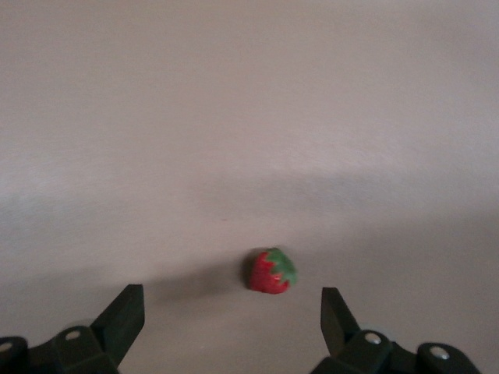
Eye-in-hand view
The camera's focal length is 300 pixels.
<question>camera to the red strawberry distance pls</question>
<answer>21.0 centimetres</answer>
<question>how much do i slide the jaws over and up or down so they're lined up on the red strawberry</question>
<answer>right 2.6 centimetres and up 0.1 centimetres</answer>
